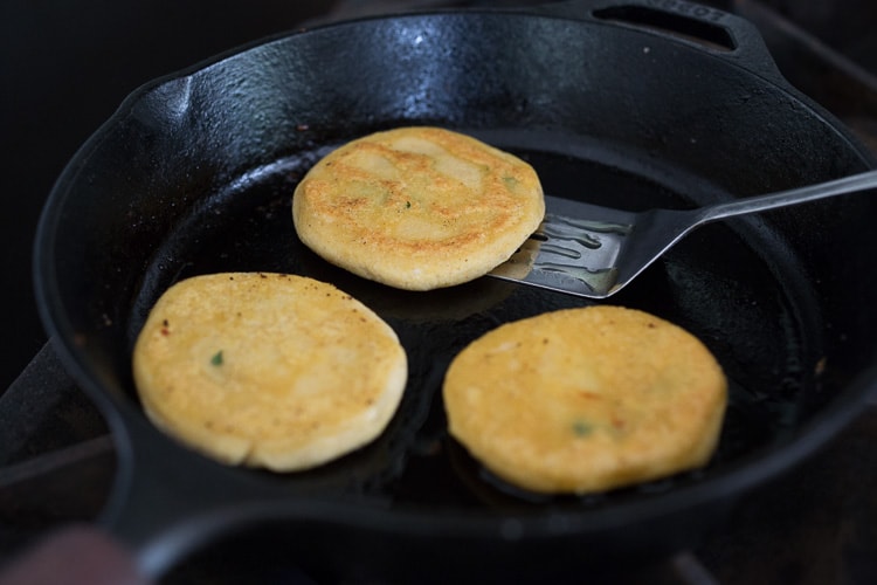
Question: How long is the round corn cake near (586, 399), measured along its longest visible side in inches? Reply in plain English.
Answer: Probably 3.7 inches.

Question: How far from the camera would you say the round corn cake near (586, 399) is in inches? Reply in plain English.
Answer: It's 17.8 inches away.

